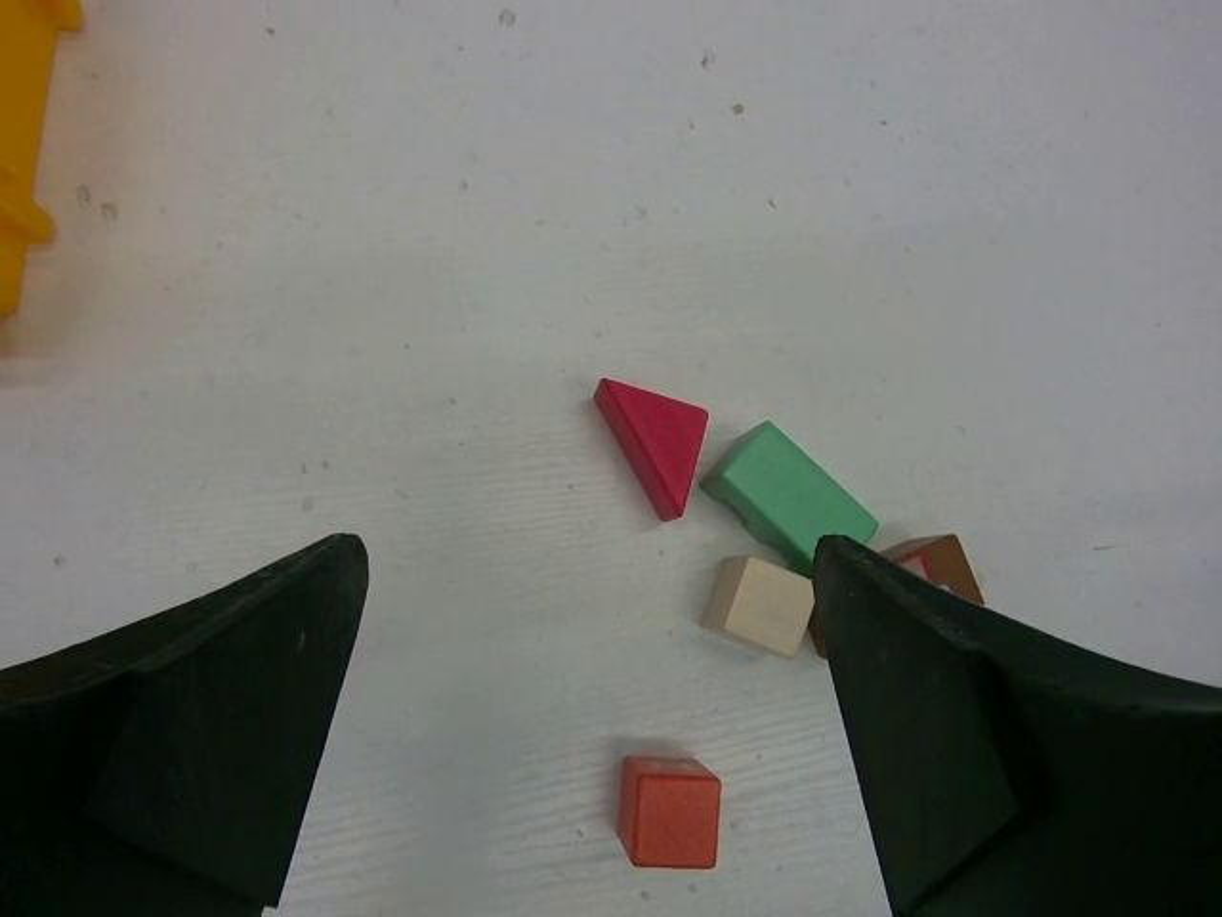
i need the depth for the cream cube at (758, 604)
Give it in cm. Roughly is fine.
It's 27 centimetres away.
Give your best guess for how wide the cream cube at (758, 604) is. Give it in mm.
38 millimetres, roughly.
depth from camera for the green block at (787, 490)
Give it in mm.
Its depth is about 280 millimetres.
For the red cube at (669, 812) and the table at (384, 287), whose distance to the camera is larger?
I'd go with the table.
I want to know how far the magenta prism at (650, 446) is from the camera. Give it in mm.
Around 273 millimetres.
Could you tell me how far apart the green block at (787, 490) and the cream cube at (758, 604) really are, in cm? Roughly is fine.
They're about 4 centimetres apart.
